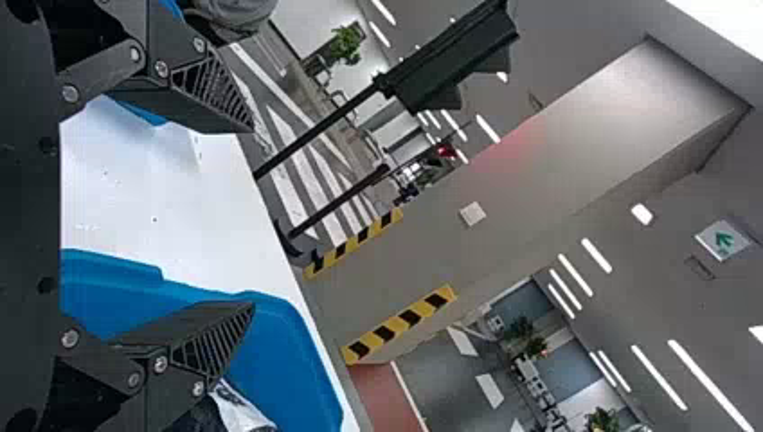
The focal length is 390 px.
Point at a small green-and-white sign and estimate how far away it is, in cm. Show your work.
Pixel: (722, 238)
Endpoints: (711, 252), (735, 227)
Size in pixels = sqrt((735 - 711)^2 + (252 - 227)^2) = 35 px
Actual size: about 23.9 cm
Depth = focal length * actual size / size in pixels = 390 * 23.9 / 35 = 266.3 cm
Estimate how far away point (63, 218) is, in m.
0.308
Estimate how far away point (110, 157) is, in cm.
40.1
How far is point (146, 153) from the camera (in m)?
0.461
